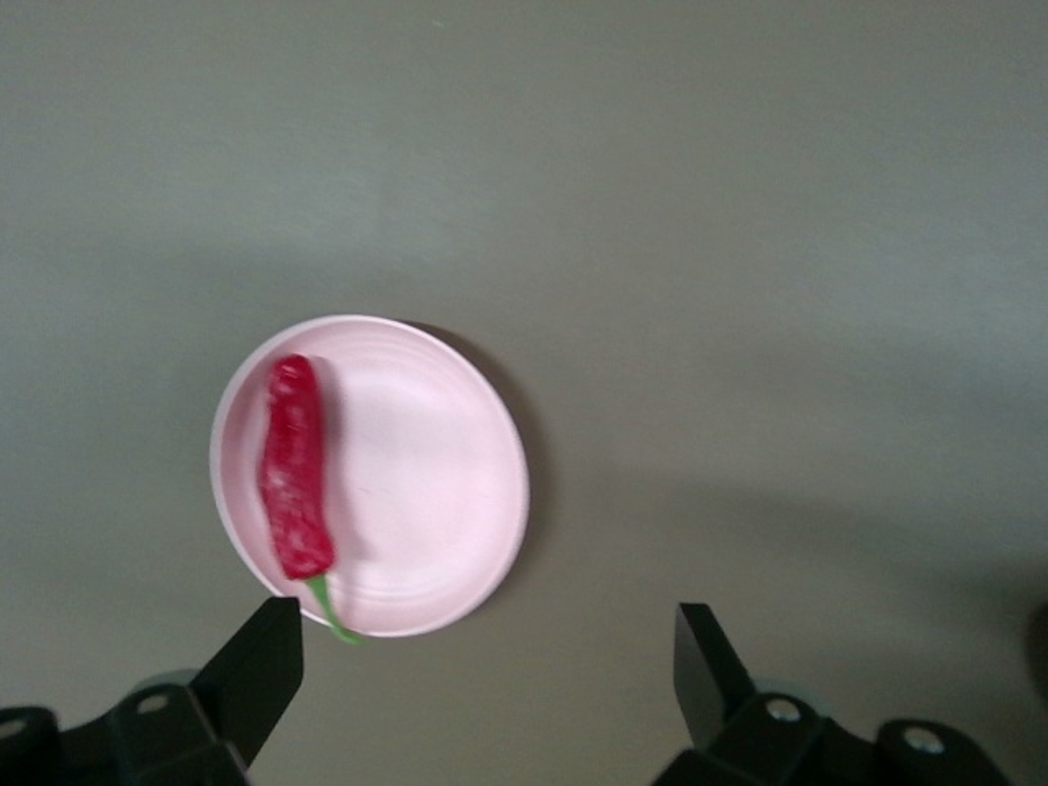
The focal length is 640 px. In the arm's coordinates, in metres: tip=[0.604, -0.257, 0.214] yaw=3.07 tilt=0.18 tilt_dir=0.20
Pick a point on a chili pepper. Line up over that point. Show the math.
Chili pepper: at (295, 470)
Going straight down, the gripper lands at: (574, 455)
Error right in the picture ≈ -0.162 m
Error up in the picture ≈ -0.006 m
Picture right, in the arm's axes = (cos(yaw), sin(yaw)) = (cos(3.07), sin(3.07)) = (-0.997, 0.072)
Picture up, in the arm's axes = (-sin(yaw), cos(yaw)) = (-0.072, -0.997)
Move = error right * picture right + error up * picture up = -0.162 * (-0.997, 0.072) + (-0.006) * (-0.072, -0.997) = (0.162, -0.006) m
New position = tip + move = (0.604, -0.257) + (0.162, -0.006) = (0.766, -0.263) m
Distance to move = sqrt(0.162^2 + (-0.006)^2) = 0.162 m
Lined up to begin with (within 0.02 m)? 0.162 >= 0.02, so no
